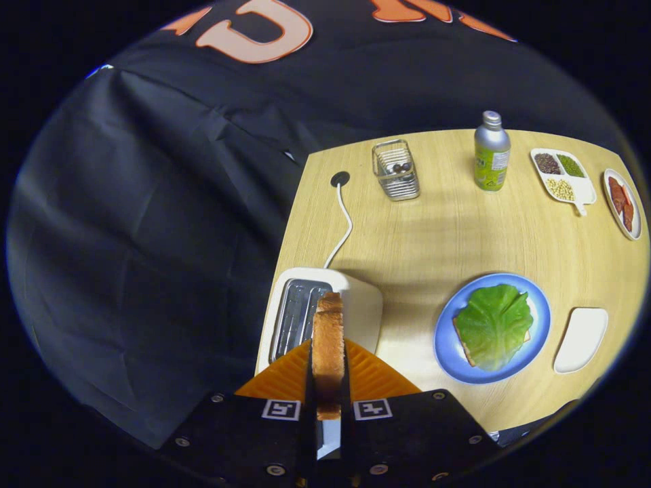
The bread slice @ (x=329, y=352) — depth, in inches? 3.9 inches
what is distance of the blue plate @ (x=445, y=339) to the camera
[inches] 11.6 inches
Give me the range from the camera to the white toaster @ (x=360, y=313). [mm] 285 millimetres
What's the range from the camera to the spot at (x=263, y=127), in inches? 29.3 inches
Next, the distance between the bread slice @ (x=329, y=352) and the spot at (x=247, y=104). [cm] 90.5 centimetres
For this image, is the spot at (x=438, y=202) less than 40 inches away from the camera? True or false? true
